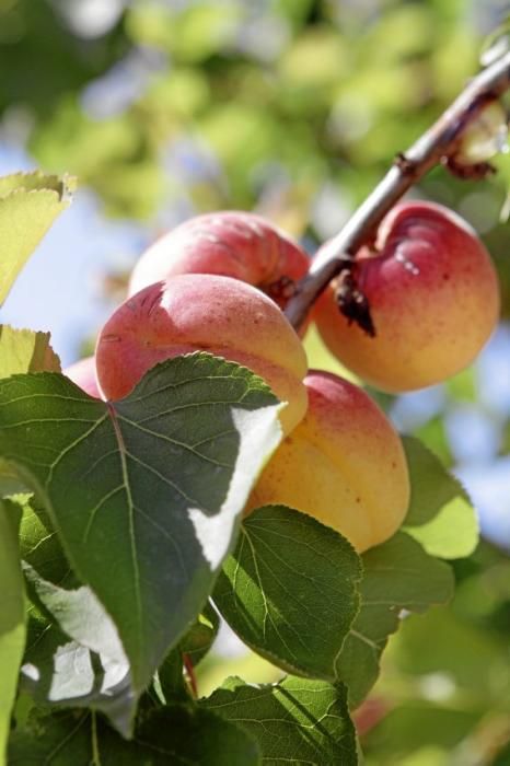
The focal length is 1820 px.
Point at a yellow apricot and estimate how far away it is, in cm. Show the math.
Pixel: (203, 331)
Opposite edges: (104, 326), (303, 350)
Span in the image = sqrt((303 - 104)^2 + (350 - 326)^2) = 200 px
True span ≈ 4.9 cm
Distance = focal length * true span / span in the image = 1820 * 4.9 / 200 = 44.6 cm
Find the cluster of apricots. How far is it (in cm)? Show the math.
Pixel: (256, 333)
Opposite edges: (112, 316), (470, 362)
Span in the image = sqrt((470 - 112)^2 + (362 - 316)^2) = 361 px
True span ≈ 9.5 cm
Distance = focal length * true span / span in the image = 1820 * 9.5 / 361 = 47.9 cm
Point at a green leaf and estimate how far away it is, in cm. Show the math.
Pixel: (147, 742)
Opposite edges: (11, 740), (254, 740)
Span in the image = 254 - 11 = 243 px
True span ≈ 5.3 cm
Distance = focal length * true span / span in the image = 1820 * 5.3 / 243 = 39.7 cm
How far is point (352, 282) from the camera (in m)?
0.514
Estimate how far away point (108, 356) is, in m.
0.446
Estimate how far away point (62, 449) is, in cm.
39.7
